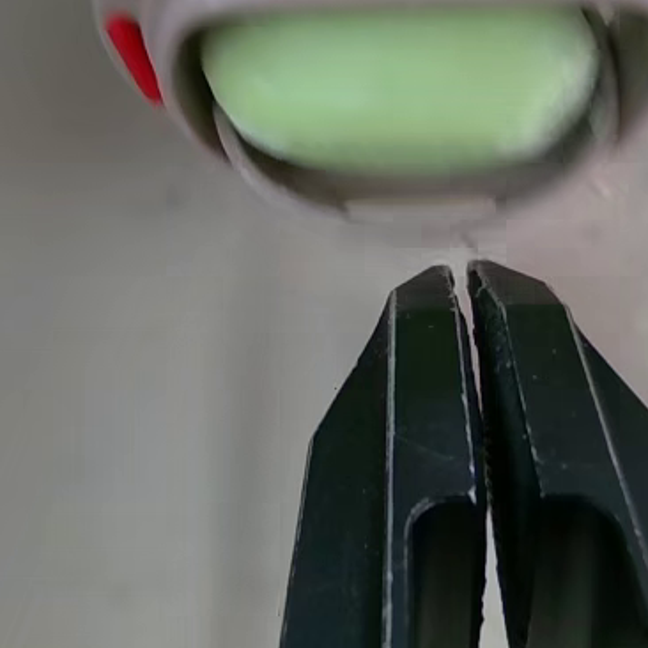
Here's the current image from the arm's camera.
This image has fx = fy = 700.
<question>What's your best estimate of how long the green soap bar near (360, 89) is? (Unit: centimetres) Answer in JSON.</question>
<answer>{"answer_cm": 4.4}</answer>
<question>Not the length, the width: how wide is the green soap bar near (360, 89)? (Unit: centimetres) Answer in JSON.</question>
<answer>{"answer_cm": 1.8}</answer>
<question>What's the camera's distance to the green soap bar near (360, 89)? (Unit: centimetres) Answer in JSON.</question>
<answer>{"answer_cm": 7.6}</answer>
